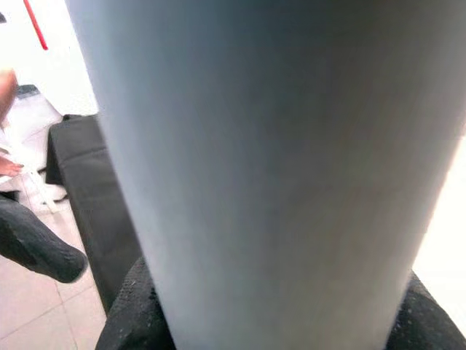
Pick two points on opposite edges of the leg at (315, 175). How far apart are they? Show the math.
Physical size ≈ 6.5 cm
Endpoints: (116, 175), (445, 175)
Size in pixels = 445 - 116 = 329 px
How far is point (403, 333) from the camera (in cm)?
6.3
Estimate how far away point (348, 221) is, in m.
0.052
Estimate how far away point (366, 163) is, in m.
0.048
